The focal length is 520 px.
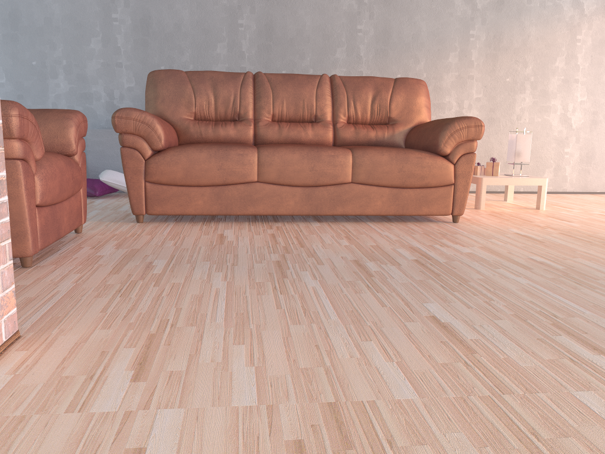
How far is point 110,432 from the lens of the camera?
0.93 metres

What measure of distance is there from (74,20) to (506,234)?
3805mm

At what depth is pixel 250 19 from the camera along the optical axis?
454 cm

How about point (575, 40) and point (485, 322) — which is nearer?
point (485, 322)

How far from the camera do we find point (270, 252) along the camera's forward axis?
2352mm

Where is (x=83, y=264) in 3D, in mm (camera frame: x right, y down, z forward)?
(-871, 149, 2080)

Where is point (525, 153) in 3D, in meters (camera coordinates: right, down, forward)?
(1.73, -0.56, 4.05)

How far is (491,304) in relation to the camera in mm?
1689

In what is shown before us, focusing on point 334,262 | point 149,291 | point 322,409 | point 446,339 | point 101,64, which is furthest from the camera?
point 101,64

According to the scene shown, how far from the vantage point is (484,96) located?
4910 mm

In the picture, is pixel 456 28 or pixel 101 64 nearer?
pixel 101 64

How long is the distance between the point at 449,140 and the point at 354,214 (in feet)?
2.36

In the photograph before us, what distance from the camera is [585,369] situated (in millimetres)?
1223

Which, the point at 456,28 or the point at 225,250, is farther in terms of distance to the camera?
the point at 456,28

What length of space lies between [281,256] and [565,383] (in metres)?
1.34

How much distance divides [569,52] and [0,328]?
525 cm

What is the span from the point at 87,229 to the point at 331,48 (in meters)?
2.83

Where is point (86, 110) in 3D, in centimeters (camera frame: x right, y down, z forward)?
(-186, -100, 451)

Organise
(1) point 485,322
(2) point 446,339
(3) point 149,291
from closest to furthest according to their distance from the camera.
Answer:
(2) point 446,339 < (1) point 485,322 < (3) point 149,291

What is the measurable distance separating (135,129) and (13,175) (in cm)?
110

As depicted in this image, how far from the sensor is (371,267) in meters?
2.13

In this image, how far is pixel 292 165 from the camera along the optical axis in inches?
120

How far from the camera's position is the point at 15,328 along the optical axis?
1324 mm
